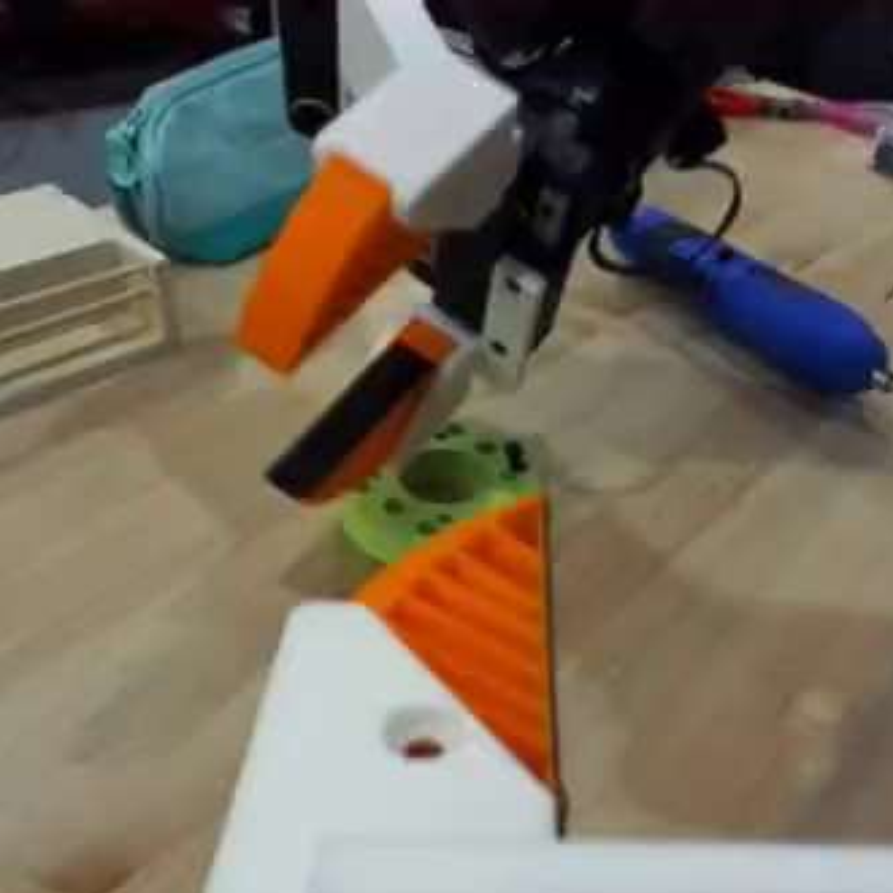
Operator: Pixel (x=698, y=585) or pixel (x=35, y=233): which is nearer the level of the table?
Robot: pixel (x=698, y=585)
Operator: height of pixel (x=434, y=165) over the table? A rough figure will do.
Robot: 177 millimeters
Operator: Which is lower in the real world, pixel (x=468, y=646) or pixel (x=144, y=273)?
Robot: pixel (x=144, y=273)
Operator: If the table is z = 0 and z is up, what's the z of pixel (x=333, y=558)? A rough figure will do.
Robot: 0 millimeters
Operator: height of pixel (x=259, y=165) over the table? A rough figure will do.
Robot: 47 millimeters
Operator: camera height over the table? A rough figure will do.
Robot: 286 millimeters
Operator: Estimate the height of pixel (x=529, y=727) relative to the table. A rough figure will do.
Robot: 196 millimeters
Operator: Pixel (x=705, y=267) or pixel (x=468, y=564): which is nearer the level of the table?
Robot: pixel (x=705, y=267)
